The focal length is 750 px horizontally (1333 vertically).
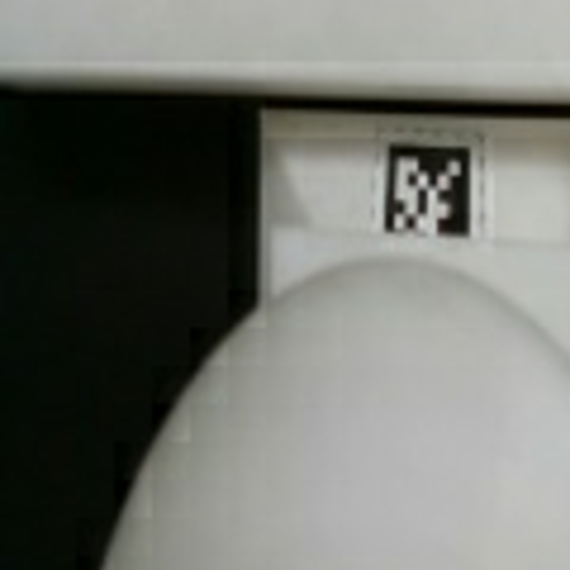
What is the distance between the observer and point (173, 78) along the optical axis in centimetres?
17.7

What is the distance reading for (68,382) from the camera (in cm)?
21.4

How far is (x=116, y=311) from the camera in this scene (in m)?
0.211

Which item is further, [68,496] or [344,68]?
[68,496]

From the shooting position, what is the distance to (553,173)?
0.175m

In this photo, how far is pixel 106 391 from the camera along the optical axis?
212mm

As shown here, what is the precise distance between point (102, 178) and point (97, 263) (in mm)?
13

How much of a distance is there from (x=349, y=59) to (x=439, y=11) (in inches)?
0.82

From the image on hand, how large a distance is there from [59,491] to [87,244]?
0.039 m

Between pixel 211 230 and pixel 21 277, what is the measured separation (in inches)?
2.09

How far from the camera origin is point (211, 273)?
0.205 metres

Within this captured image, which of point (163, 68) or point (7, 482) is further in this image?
point (7, 482)

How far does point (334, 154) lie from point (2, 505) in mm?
109

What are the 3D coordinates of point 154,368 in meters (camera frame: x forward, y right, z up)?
(0.209, -0.035, -0.013)

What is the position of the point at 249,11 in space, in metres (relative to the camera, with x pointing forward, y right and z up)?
(0.172, -0.008, 0.034)

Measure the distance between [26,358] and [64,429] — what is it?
15 millimetres

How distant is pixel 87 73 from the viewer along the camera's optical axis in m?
0.180

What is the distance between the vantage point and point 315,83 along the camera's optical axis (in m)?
0.170

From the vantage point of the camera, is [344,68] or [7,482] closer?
[344,68]

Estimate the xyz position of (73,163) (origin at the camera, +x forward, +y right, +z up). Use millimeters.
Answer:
(212, -56, 18)

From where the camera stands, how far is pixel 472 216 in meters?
0.178
